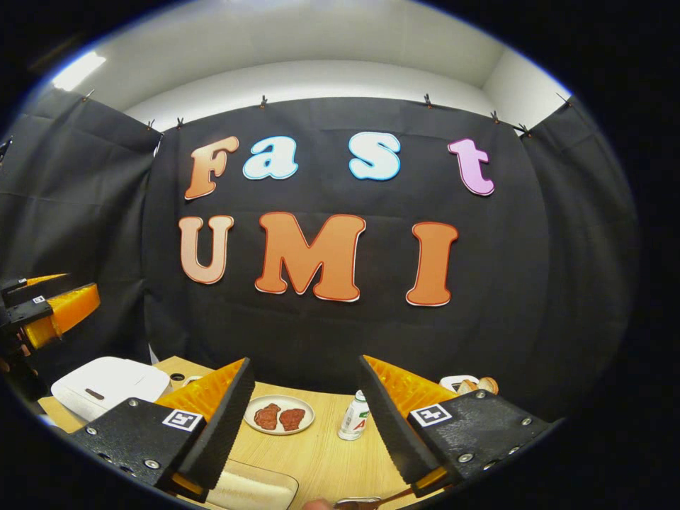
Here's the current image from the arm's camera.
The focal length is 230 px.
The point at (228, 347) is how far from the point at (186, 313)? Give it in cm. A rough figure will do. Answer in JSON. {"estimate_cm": 25}
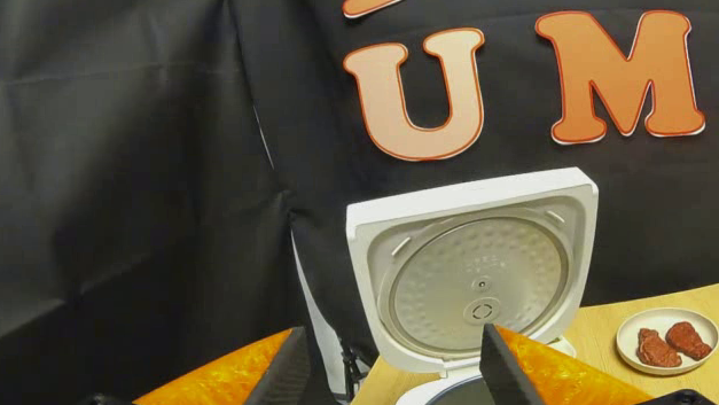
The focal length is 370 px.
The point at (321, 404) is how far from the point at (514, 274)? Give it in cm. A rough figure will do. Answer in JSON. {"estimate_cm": 119}
